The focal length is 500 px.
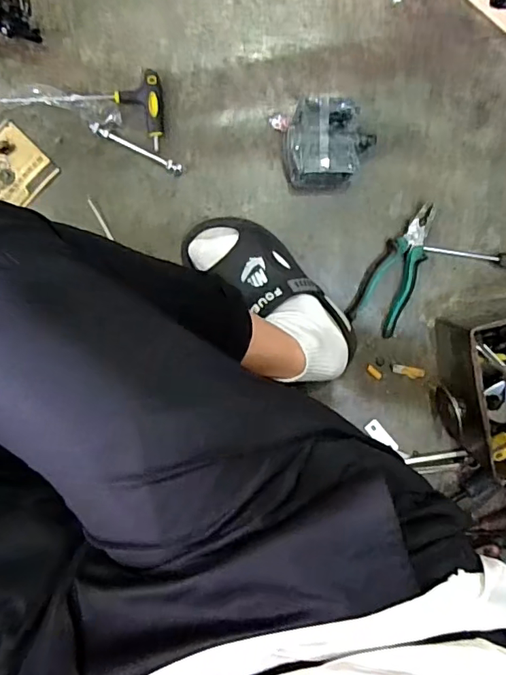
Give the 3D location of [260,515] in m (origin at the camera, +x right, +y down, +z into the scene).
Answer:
(0.004, 0.107, 0.310)

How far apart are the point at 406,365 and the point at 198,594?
1.714 feet

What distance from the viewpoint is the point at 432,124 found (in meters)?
0.685

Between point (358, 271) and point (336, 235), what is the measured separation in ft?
0.194

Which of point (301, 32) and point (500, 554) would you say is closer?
point (301, 32)

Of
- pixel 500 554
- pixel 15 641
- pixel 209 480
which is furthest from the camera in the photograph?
pixel 500 554

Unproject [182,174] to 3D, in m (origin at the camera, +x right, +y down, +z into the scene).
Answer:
(-0.096, -0.222, 0.680)

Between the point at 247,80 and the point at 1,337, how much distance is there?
1.667 feet

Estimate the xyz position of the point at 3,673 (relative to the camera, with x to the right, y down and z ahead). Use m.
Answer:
(-0.170, 0.229, 0.360)

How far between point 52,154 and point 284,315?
379 mm

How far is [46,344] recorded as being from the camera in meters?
0.323

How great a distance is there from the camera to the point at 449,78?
672 mm

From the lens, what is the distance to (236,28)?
2.143ft

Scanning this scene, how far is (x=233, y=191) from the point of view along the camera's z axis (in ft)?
2.262

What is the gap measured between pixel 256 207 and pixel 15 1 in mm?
375

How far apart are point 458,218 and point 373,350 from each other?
0.224 meters

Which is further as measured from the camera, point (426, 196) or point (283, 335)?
point (426, 196)

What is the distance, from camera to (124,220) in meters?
0.685

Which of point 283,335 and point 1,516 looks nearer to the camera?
point 1,516

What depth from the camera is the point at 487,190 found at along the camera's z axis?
70.2 cm

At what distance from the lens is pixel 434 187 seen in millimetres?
699

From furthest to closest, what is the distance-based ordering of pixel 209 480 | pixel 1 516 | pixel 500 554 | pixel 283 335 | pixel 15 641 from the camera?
pixel 500 554 → pixel 283 335 → pixel 1 516 → pixel 15 641 → pixel 209 480

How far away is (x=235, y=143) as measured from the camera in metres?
0.680
